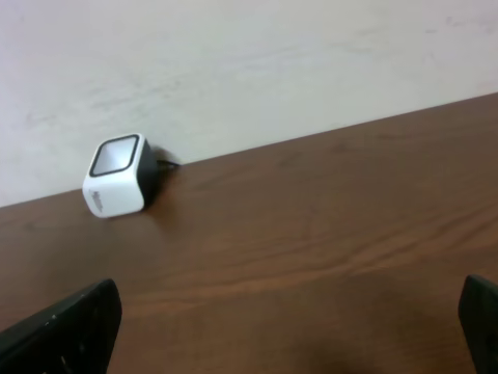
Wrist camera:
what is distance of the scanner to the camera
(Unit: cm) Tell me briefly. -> I'd estimate 47.3cm.
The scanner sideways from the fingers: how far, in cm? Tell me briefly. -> Close to 23.9cm left.
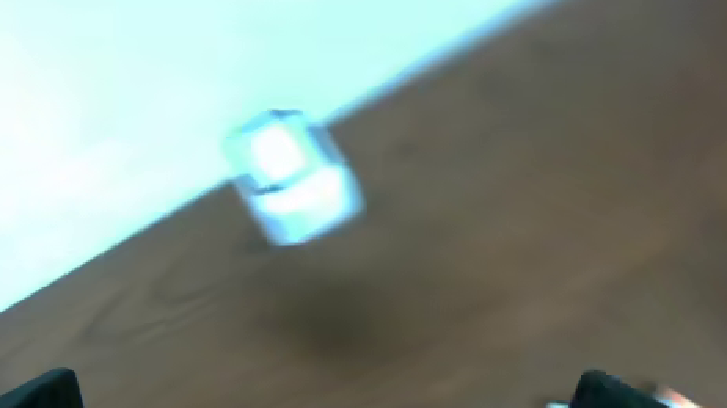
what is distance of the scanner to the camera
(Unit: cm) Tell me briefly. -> I'd estimate 49.6cm.
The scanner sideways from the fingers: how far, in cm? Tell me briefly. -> Close to 2.9cm left.
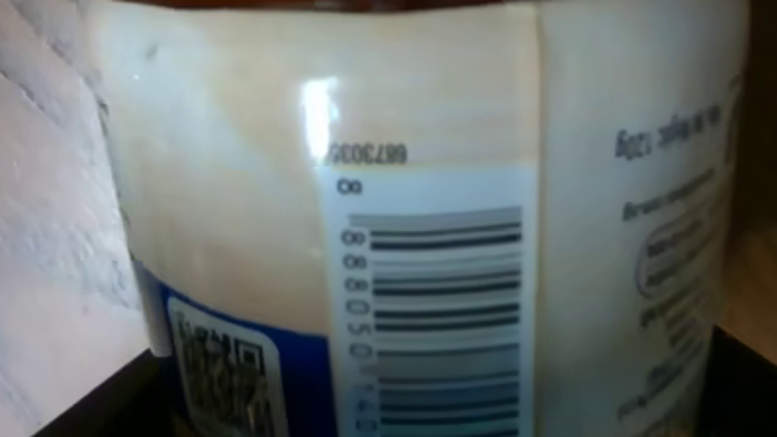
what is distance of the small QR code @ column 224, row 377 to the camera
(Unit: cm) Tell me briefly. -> I'd estimate 6.1cm.
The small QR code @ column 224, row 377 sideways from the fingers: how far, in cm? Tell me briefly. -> Close to 1.9cm left.
